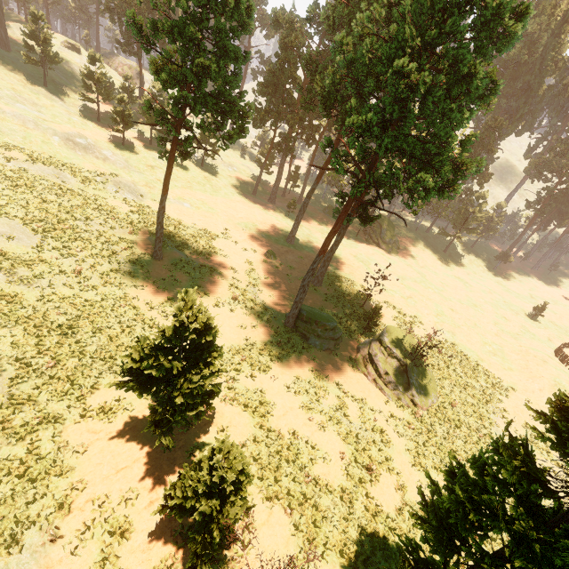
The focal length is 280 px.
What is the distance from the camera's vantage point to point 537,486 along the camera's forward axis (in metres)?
7.20

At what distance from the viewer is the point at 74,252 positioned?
2177 cm

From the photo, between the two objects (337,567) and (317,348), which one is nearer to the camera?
(337,567)

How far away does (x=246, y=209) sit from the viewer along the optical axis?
147ft

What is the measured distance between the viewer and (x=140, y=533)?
11.2 metres

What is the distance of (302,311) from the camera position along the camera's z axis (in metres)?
26.3

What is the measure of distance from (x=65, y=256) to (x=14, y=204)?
242 inches

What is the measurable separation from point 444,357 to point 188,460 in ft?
91.4

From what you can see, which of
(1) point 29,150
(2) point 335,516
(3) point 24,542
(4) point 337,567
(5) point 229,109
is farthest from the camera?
(1) point 29,150

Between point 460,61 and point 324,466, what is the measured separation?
22632 mm

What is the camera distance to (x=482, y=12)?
1416 cm

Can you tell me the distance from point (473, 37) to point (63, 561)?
3078 centimetres

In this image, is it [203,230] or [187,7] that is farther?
[203,230]

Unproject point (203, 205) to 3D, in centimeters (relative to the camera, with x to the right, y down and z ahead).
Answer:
(-1129, -1092, 3947)

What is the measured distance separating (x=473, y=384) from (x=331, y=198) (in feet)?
165

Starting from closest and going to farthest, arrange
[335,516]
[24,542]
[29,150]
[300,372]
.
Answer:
[24,542] → [335,516] → [300,372] → [29,150]

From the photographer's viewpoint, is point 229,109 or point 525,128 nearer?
point 229,109

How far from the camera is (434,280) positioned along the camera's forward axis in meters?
50.0

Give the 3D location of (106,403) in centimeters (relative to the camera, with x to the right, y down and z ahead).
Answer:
(-971, 647, 1550)

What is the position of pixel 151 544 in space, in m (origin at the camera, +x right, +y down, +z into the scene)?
(-5.18, 10.13, 11.09)

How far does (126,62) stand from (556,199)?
333ft

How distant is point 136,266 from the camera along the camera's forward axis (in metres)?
24.7

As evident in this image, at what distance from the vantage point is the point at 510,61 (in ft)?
191
